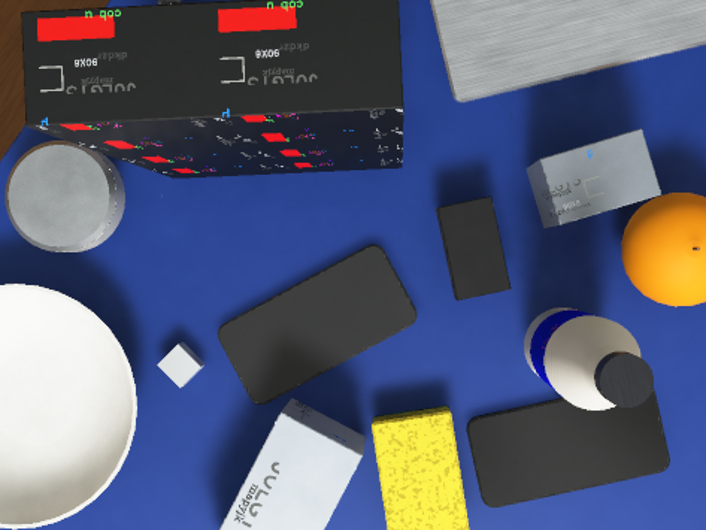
Input: depth check: the box near <223, 84> vs the sponge near <420, 475>, which is farther
Output: The sponge, by depth.
Input: depth check: the spot at pixel <254, 70> vs the spot at pixel <2, 387>, which is farther
Output: The spot at pixel <2, 387>, by depth.
Input: depth check: the bowl near <15, 406> vs the spot at pixel <141, 35>, which is farther
Output: The bowl near <15, 406>, by depth.
Input: depth check: the spot at pixel <361, 214> vs the spot at pixel <553, 332>, which is farther
Output: The spot at pixel <361, 214>, by depth.
Input: From the camera, how far is the spot at pixel <257, 479> in centimeters?
Output: 74.3 centimetres.
Input: In three-dimensional space, how far apart are the sponge near <420, 475> and the bowl near <15, 406> in centimeters?
Output: 32.1 centimetres
